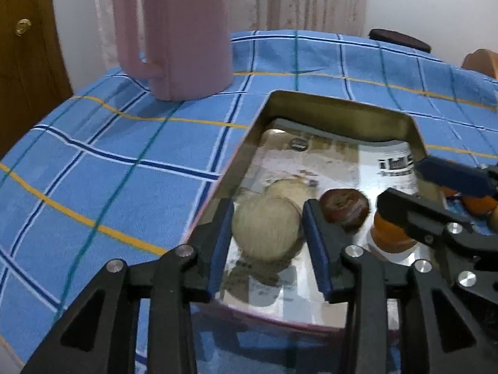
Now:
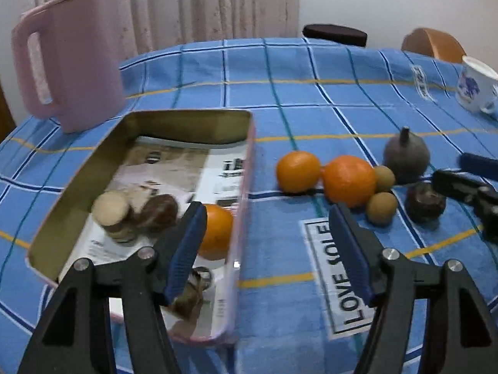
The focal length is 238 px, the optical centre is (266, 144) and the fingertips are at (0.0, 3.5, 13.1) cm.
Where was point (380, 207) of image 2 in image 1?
out of view
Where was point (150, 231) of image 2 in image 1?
[345, 228]
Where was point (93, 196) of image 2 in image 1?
[234, 181]
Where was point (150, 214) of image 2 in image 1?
[347, 209]
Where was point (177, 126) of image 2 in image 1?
[328, 116]
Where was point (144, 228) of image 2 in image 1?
[340, 224]
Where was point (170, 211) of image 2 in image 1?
[366, 207]
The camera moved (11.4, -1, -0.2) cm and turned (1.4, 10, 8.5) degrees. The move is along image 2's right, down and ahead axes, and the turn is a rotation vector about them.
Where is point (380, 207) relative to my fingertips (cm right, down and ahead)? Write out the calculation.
Match in image 1: out of view, so can't triangulate
Depth by eye ≈ 16.5 cm
Right of the camera ≈ 8.9 cm
Down from the camera ≈ 4.9 cm
Offset = (right, down, depth) - fingertips = (8.9, 4.9, 16.5) - (0.0, 3.5, 13.1) = (8.9, 1.4, 3.4) cm
Between the fingers? no
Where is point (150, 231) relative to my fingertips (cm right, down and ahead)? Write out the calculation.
Match in image 1: (345, 228)
Lens distortion: too large to triangulate
Depth by eye ≈ 14.1 cm
Right of the camera ≈ -7.9 cm
Down from the camera ≈ 5.9 cm
Offset = (right, down, depth) - fingertips = (-7.9, 5.9, 14.1) - (0.0, 3.5, 13.1) = (-7.9, 2.4, 1.0) cm
Between the fingers? no
